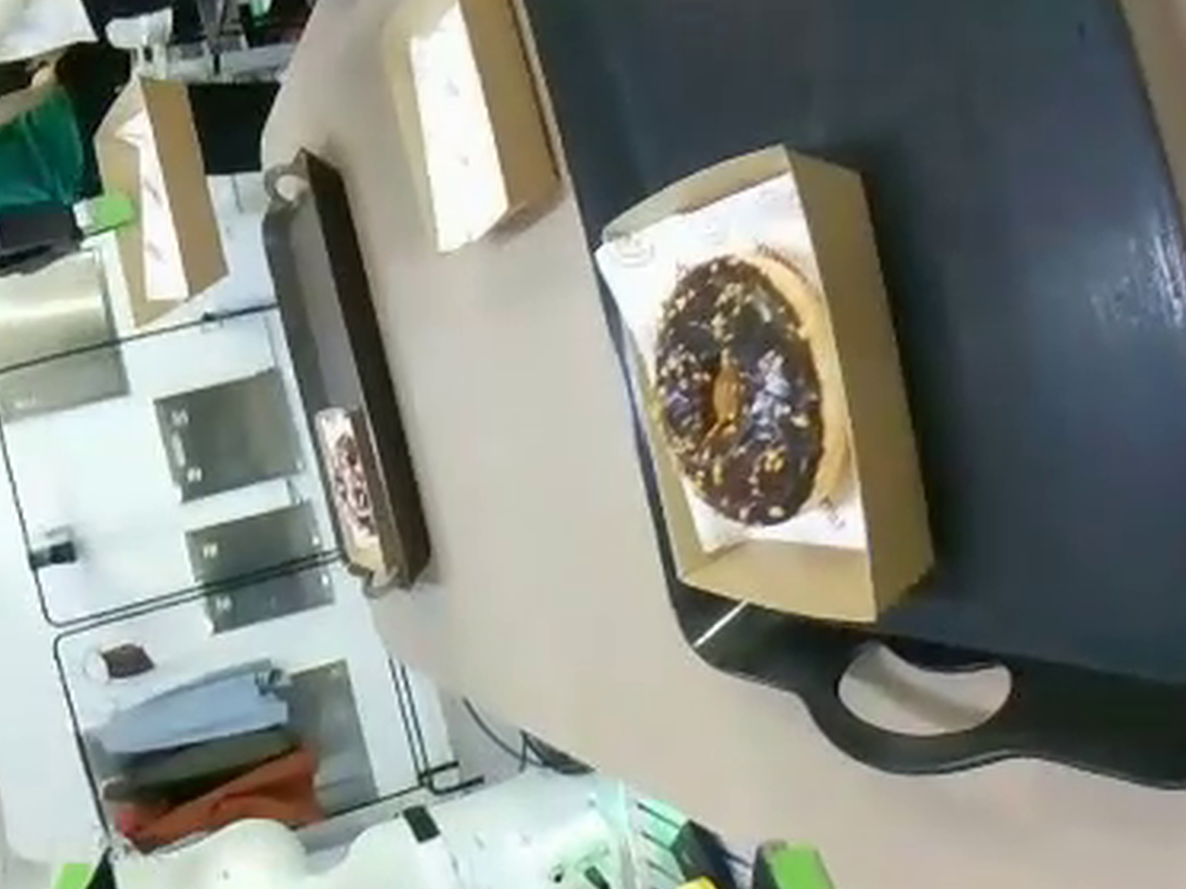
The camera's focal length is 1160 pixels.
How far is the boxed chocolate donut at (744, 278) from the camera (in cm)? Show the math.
Physical span ~ 14.7 cm
Edges: (714, 167), (831, 617)
Span in the image = sqrt((831 - 714)**2 + (617 - 167)**2) = 465 px
Depth = focal length * physical span / span in the image = 1160 * 14.7 / 465 = 36.7 cm
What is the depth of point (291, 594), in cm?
457.2
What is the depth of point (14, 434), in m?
4.309
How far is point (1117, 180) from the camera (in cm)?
23.4
